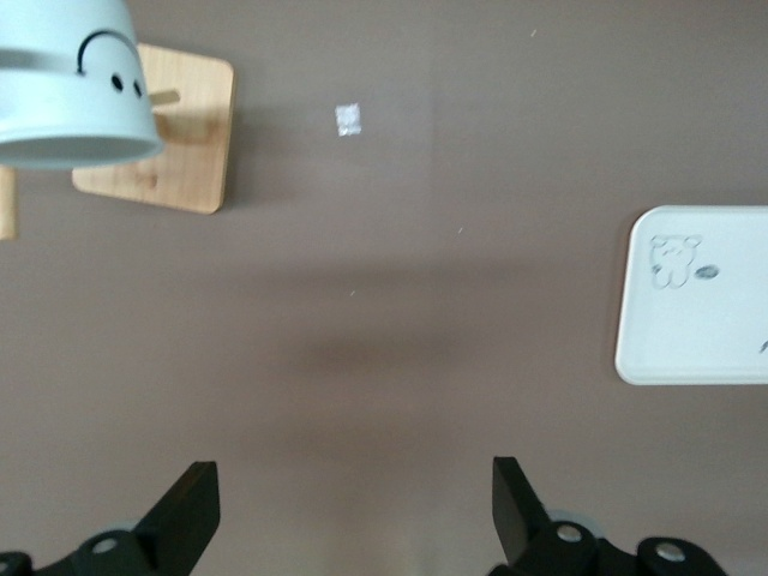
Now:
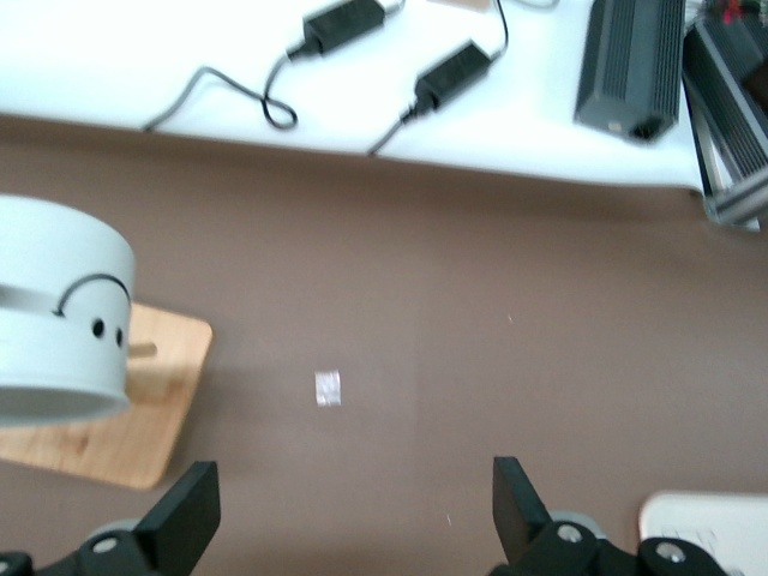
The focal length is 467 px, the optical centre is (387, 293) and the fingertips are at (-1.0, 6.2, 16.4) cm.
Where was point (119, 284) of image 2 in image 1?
[121, 38]
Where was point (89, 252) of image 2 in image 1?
[83, 8]
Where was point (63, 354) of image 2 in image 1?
[97, 107]
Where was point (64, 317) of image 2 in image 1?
[86, 75]
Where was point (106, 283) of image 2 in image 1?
[109, 39]
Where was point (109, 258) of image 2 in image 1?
[106, 12]
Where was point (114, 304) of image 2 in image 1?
[123, 58]
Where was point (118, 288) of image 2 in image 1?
[121, 43]
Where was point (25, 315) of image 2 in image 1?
[55, 75]
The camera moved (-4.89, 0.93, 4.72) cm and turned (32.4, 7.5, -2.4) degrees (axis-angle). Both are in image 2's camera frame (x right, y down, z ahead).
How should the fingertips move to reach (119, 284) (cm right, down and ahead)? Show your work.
Same point in image 1: (121, 38)
Lens distortion: small
With the camera's turn undone = (121, 38) rotated by (-32.4, -7.5, 2.4) degrees = (81, 305)
Shift in x = 81 - 119 = -38 px
Pixels from centre = 81 - 387 = -306 px
Depth = (focal length * move right - pixels from centre * move ahead) / shift = (467 * (-4.89) - (-306) * 4.72) / (-38) = (-2283.63 - (-1444.32)) / (-38) = -839.31 / (-38) = 22.1 cm
Right of the camera ~ -12.9 cm
Down from the camera ~ -0.4 cm
From the fingertips = (right, down, depth) - fingertips = (-12.9, -0.4, 22.1) - (-1.0, 6.2, 16.4) = (-11.9, -6.6, 5.7) cm
Would the fingertips close on that exact spot? no
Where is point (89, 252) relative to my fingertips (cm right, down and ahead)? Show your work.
Same point in image 1: (83, 8)
Lens distortion: small
With the camera's turn undone = (83, 8) rotated by (-32.4, -7.5, 2.4) degrees = (54, 279)
Shift in x = 54 - 89 = -35 px
Pixels from centre = 54 - 387 = -333 px
Depth = (focal length * move right - pixels from centre * move ahead) / shift = (467 * (-4.89) - (-333) * 4.72) / (-35) = (-2283.63 - (-1571.76)) / (-35) = -711.87 / (-35) = 20.3 cm
Right of the camera = (x - centre x) * depth / focal length = (89 - 387) * 20.3 / 467 = -13.0 cm
Down from the camera = (y - centre y) * depth / focal length = (252 - 293) * 20.3 / 467 = -1.8 cm
From the fingertips = (right, down, depth) - fingertips = (-13.0, -1.8, 20.3) - (-1.0, 6.2, 16.4) = (-12.0, -8.0, 3.9) cm
Would the fingertips close on that exact spot? no
